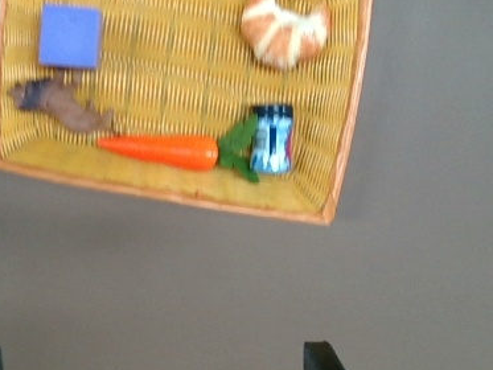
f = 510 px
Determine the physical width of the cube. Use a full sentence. A grasp on the cube requires a jaw opening of about 6 cm.
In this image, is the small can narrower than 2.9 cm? No.
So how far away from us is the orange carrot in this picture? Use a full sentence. The distance from the camera to the orange carrot is 59 cm.
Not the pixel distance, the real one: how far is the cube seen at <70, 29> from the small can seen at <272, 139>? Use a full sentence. Measured point to point, the cube seen at <70, 29> and the small can seen at <272, 139> are 25 cm apart.
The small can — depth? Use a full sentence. In camera coordinates, the small can has a depth of 58 cm.
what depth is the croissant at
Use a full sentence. Seen from the camera, the croissant lies at a depth of 56 cm.
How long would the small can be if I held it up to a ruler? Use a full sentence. Judging from the image, the small can is about 8 cm long.
